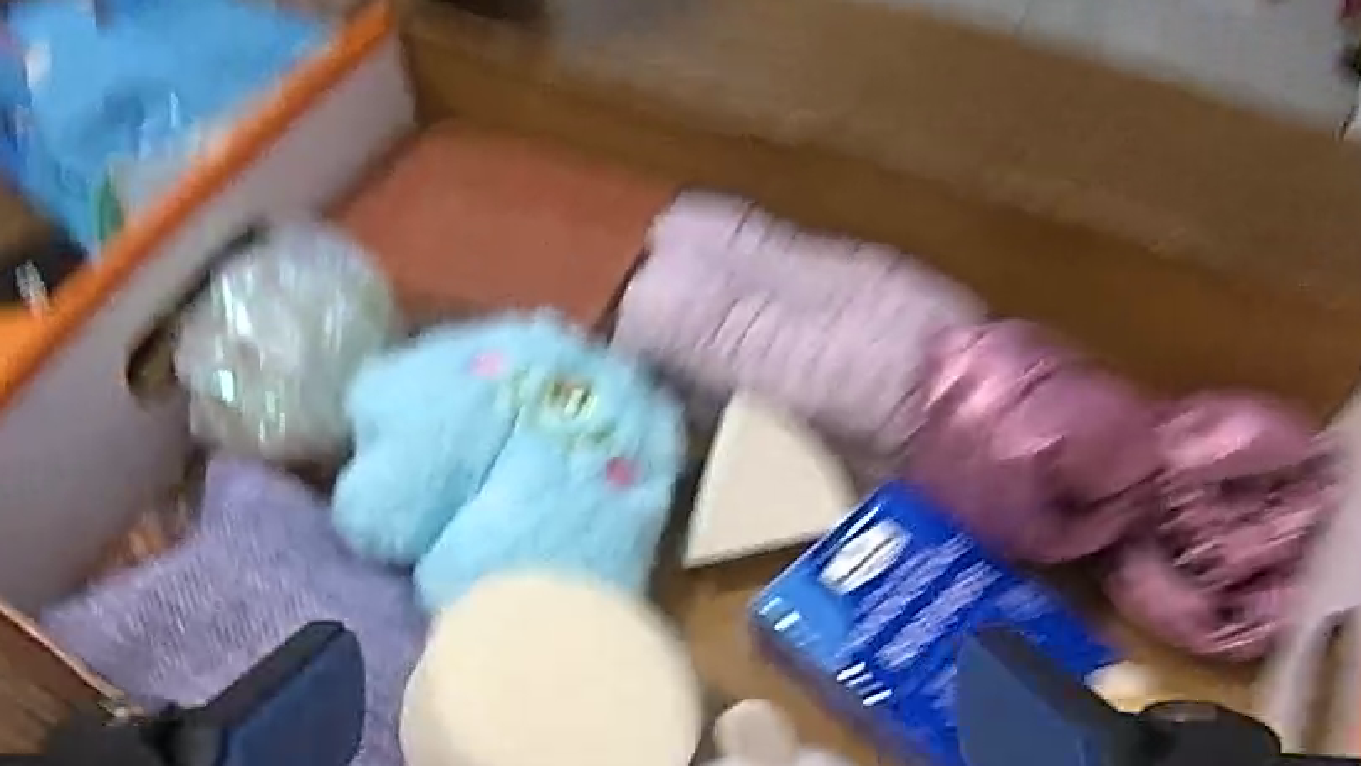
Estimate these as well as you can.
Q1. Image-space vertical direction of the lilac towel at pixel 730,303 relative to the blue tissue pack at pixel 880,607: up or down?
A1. up

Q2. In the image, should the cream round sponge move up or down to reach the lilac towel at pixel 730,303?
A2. up

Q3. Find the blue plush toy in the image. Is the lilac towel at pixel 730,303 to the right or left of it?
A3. right

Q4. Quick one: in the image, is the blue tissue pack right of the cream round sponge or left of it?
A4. right

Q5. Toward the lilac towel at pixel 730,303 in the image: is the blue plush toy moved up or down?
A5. up

